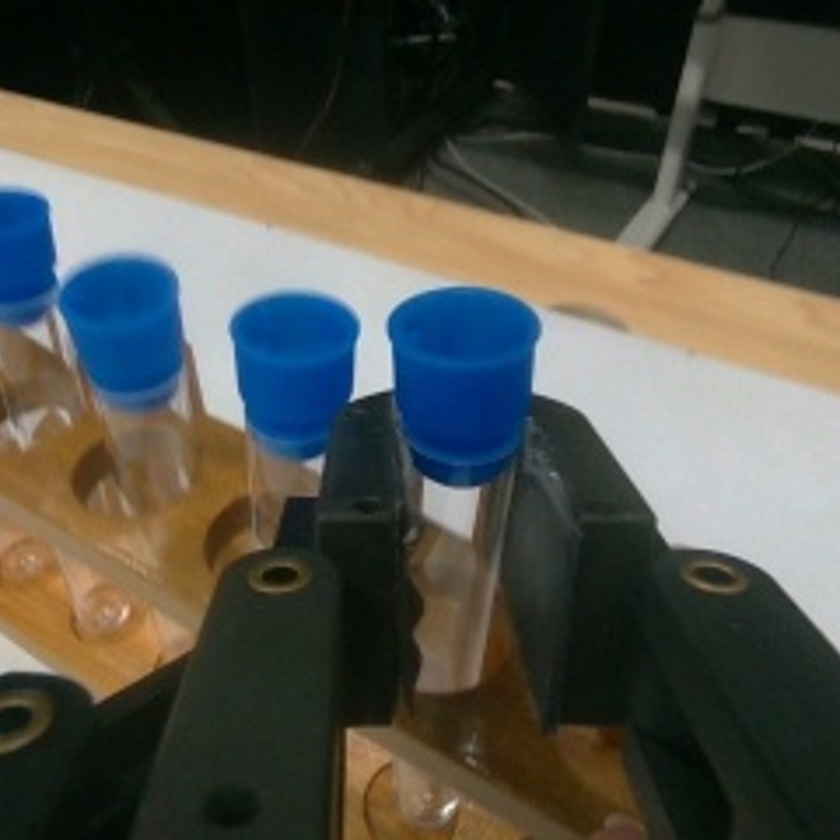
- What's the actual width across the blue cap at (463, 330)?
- 1.2 cm
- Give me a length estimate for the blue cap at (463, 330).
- 1.9 cm
